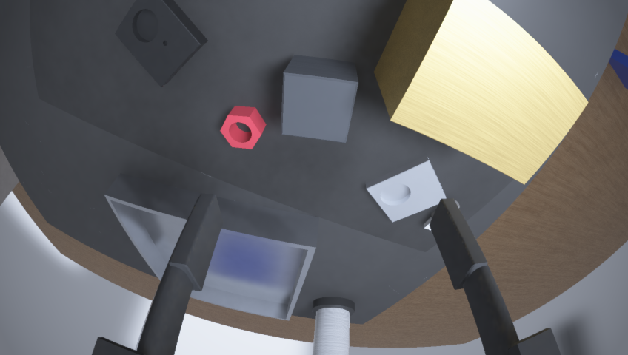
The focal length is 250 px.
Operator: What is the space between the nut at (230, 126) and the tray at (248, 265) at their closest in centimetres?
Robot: roughly 9.3 cm
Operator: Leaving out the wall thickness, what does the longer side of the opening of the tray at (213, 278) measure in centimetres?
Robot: roughly 30.2 cm
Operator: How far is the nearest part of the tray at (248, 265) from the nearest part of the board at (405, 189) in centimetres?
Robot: roughly 7.2 cm
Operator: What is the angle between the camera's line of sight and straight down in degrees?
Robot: roughly 42°
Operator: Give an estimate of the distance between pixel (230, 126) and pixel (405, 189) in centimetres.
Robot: roughly 18.0 cm
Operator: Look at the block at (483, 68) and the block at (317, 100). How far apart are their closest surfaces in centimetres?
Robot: roughly 1.5 cm
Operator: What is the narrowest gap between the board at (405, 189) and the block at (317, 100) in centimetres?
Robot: roughly 7.7 cm
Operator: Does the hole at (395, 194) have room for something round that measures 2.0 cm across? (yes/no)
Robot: yes
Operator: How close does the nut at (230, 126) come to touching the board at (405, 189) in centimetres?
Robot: roughly 11.3 cm
